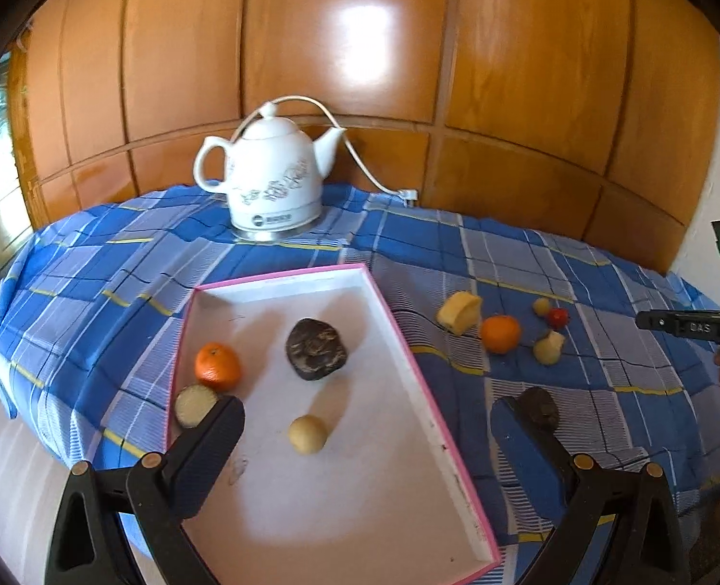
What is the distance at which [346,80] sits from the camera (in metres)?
0.435

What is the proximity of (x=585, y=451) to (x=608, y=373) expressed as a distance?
12.7 cm

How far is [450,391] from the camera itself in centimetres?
21.6

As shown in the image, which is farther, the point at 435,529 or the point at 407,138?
the point at 407,138

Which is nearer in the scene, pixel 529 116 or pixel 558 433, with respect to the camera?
pixel 558 433

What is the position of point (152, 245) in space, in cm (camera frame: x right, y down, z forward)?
(-32.1, -7.8, 37.2)

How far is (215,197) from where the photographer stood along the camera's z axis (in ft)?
1.762

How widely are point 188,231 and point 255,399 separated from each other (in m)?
0.339

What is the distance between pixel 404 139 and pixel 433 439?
0.497 metres

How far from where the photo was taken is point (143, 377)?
8.53 inches

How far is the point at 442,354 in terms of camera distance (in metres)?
0.251

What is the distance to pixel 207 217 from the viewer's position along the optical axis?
461 millimetres

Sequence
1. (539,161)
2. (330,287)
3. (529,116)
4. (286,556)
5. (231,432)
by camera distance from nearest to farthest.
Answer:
(231,432), (286,556), (330,287), (529,116), (539,161)

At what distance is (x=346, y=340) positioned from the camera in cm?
26.7

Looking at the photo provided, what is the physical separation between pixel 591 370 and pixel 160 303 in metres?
0.506

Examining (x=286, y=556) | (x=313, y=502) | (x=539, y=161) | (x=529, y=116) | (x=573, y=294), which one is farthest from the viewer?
(x=539, y=161)

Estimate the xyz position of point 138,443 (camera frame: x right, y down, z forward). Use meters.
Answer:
(-0.182, 0.119, 0.165)

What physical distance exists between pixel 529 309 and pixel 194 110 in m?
0.734

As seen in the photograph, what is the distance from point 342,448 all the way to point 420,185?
0.496 m

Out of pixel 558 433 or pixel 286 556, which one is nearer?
pixel 286 556

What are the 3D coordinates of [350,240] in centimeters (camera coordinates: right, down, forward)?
(-1.4, -7.1, 39.9)

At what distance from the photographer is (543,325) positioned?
0.311m

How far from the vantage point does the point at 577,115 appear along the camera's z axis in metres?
0.375
